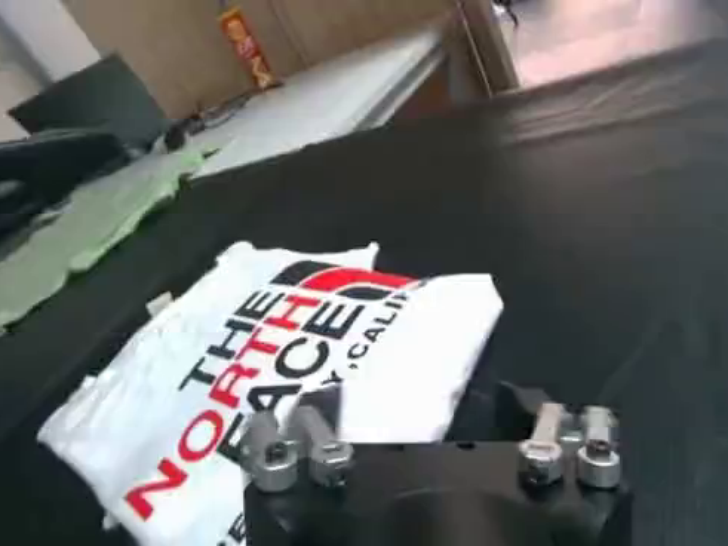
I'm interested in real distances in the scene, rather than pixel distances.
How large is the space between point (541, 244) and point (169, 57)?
65.59 inches

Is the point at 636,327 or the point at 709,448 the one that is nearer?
the point at 709,448

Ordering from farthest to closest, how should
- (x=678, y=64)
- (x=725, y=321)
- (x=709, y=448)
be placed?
1. (x=678, y=64)
2. (x=725, y=321)
3. (x=709, y=448)

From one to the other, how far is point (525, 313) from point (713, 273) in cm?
9.6

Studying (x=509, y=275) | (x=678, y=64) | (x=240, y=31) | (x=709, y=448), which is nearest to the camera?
(x=709, y=448)

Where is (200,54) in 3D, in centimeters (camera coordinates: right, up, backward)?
(-53.8, 72.4, -164.5)

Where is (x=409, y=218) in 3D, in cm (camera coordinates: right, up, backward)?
(4.1, 4.7, -42.7)

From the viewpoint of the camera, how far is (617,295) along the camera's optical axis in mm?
249

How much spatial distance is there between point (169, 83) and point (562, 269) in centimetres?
169.6

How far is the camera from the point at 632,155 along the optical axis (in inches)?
13.93

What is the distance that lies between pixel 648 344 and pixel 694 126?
226mm

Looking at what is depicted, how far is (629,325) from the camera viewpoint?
0.755 ft

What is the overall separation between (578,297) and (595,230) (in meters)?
0.07

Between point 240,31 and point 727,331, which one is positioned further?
point 240,31

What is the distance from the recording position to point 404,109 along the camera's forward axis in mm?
939

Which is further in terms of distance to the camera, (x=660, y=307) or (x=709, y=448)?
(x=660, y=307)

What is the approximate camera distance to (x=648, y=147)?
351 mm

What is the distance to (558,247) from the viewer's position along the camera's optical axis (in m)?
0.30

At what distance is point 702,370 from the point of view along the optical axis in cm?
19.3

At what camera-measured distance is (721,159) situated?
303mm

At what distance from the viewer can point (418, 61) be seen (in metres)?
1.02

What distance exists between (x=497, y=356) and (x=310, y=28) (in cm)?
139.5

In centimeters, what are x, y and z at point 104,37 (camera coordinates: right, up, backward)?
(-83.2, 75.5, -161.2)
